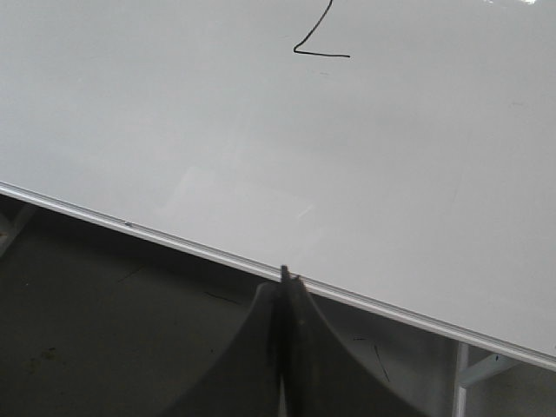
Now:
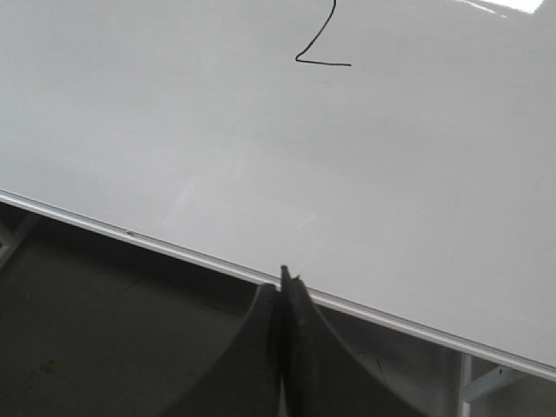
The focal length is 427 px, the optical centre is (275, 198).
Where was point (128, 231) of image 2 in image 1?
[126, 222]
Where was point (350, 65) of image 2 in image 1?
[349, 56]
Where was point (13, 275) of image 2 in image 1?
[13, 265]
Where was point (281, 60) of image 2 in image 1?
[279, 52]
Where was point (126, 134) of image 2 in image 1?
[123, 126]
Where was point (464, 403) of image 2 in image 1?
[460, 388]
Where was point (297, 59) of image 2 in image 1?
[295, 50]
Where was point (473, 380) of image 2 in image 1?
[469, 365]
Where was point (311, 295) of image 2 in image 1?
[309, 286]
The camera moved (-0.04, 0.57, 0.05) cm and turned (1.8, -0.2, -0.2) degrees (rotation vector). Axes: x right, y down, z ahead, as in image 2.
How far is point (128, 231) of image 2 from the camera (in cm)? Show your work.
Match in image 1: (126, 222)
Lens distortion: small
Without the rotation = (126, 222) rotated by (-1.8, 0.2, 0.2) degrees = (127, 235)
Disparity in y = 235 - 231 = 4 px, too small to triangulate
Depth by eye: about 54.1 cm
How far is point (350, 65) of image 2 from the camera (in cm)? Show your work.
Match in image 1: (349, 56)
Lens distortion: small
Without the rotation = (349, 56) rotated by (-1.8, 0.2, 0.2) degrees = (350, 71)
Disparity in y = 71 - 65 = 6 px, too small to triangulate
Depth by eye: about 39.8 cm
